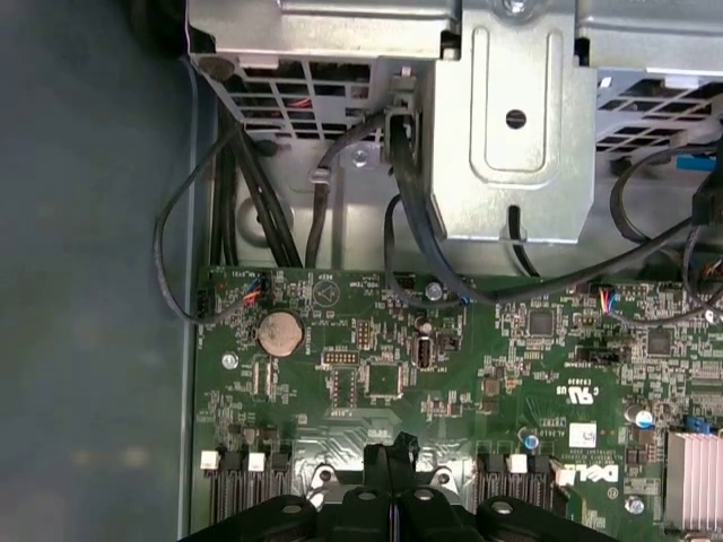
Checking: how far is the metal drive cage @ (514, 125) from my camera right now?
About 13.2 centimeters.
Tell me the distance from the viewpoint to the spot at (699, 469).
I'd say 20.6 centimeters.
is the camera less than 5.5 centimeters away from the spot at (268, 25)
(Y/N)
N
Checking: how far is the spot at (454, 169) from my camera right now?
The depth is 13.1 centimeters.
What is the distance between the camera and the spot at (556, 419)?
Approximately 21.4 centimeters.
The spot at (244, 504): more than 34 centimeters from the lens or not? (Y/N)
N
